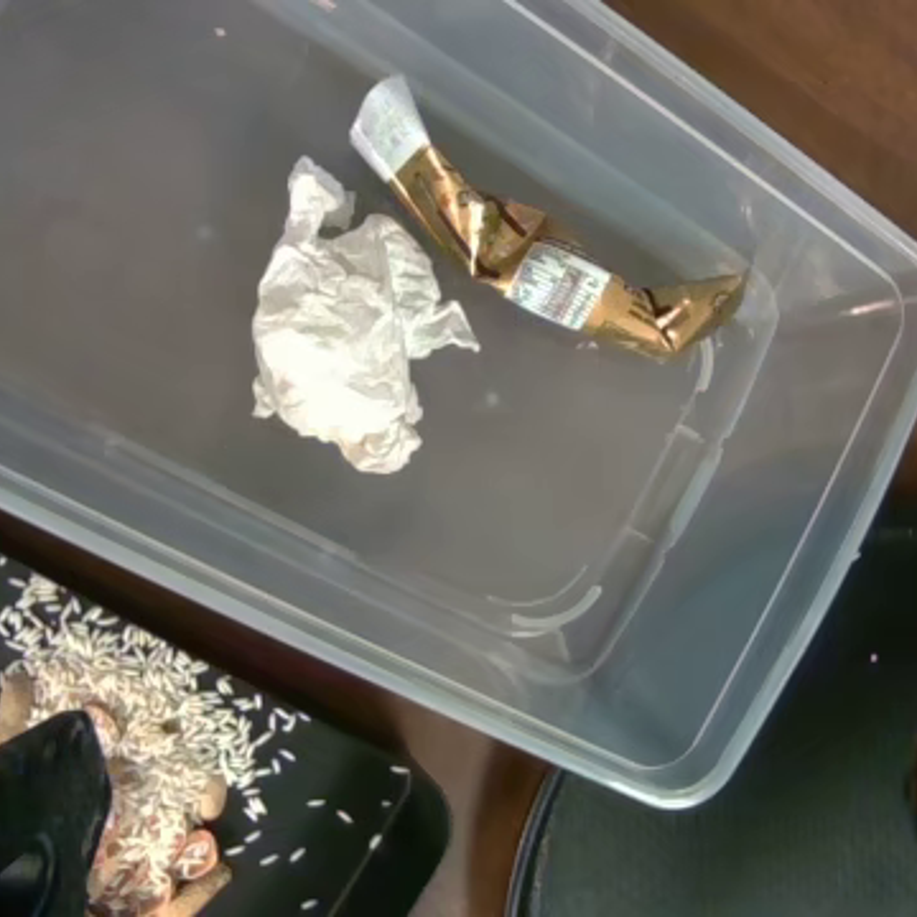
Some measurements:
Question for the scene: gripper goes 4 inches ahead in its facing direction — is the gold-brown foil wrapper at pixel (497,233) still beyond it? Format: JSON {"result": true}
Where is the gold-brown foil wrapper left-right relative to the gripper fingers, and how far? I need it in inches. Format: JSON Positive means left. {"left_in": 0.2}
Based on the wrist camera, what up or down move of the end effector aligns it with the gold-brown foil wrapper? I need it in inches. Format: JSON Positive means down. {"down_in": -0.7}
